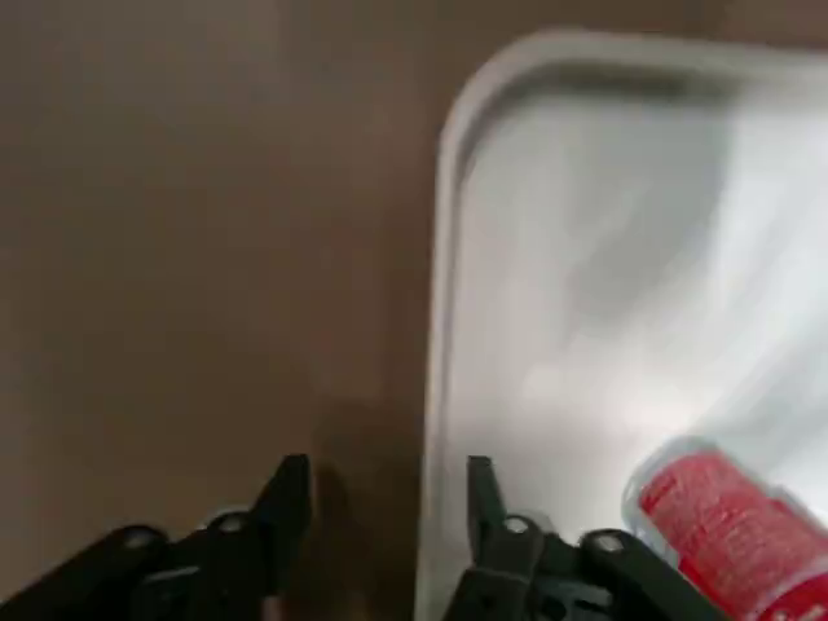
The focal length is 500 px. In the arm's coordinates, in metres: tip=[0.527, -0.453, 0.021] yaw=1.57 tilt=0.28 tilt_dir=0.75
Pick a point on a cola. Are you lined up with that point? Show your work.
Cola: pixel (725, 531)
Where the gripper would land: (381, 439)
Gap right in the picture ≈ 0.111 m
Gap up in the picture ≈ -0.026 m
Picture right, in the arm's axes = (cos(yaw), sin(yaw)) = (cos(1.57), sin(1.57)) = (0.001, 1.000)
Picture up, in the arm's axes = (-sin(yaw), cos(yaw)) = (-1.000, 0.001)
Move = gap right × picture right + gap up × picture up = 0.111 × (0.001, 1.000) + (-0.026) × (-1.000, 0.001) = (0.026, 0.111) m
Target = tip + move = (0.527, -0.453) + (0.026, 0.111) = (0.553, -0.342) m
Length of the move = √(0.026² + 0.111²) = 0.114 m
Lined up (within 0.02 m)? 0.114 ≥ 0.02, so no
